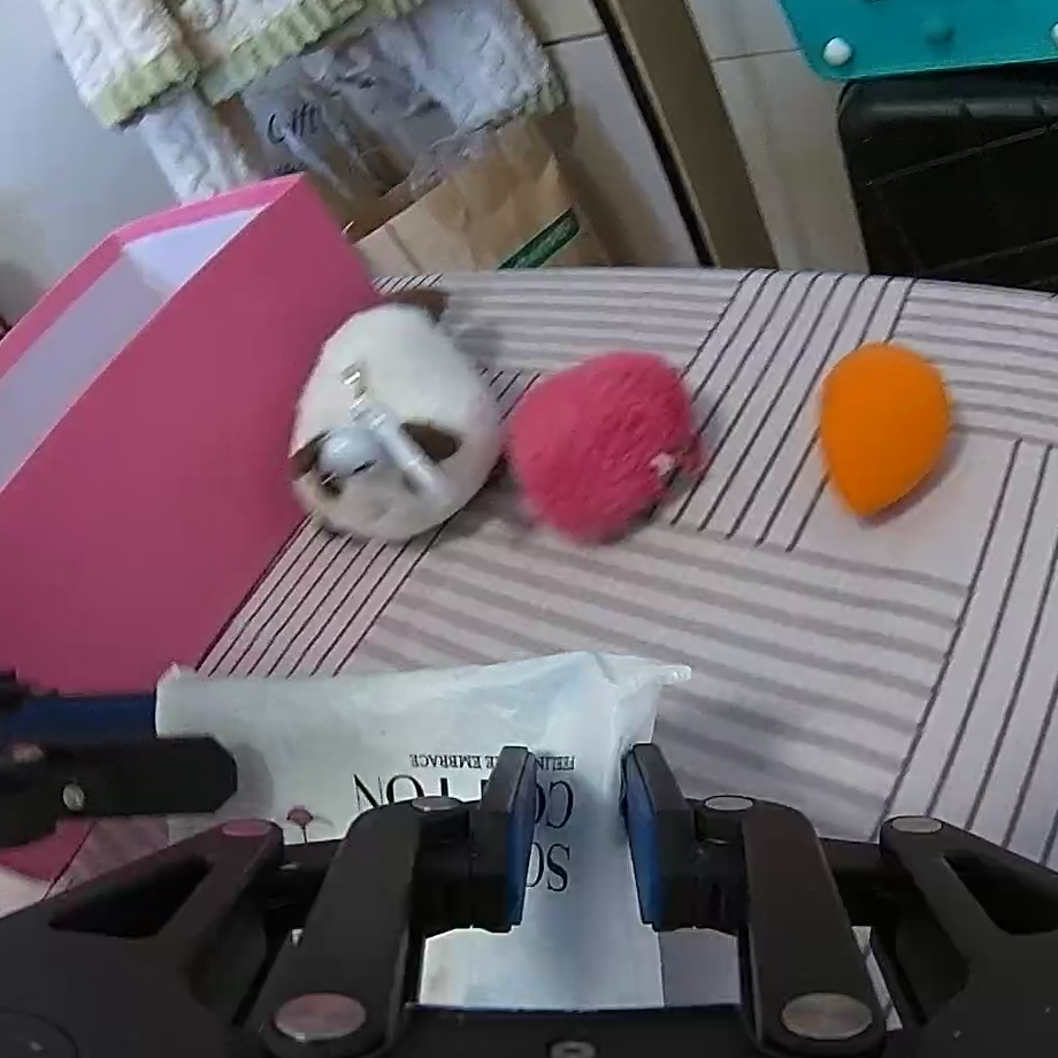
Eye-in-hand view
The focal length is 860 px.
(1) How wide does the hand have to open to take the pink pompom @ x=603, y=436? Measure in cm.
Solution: 5.6 cm
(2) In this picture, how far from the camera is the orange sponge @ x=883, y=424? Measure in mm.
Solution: 213 mm
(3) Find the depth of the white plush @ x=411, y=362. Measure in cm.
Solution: 26.3 cm
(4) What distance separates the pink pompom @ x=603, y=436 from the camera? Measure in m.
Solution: 0.247 m
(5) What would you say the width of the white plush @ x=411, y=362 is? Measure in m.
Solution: 0.070 m
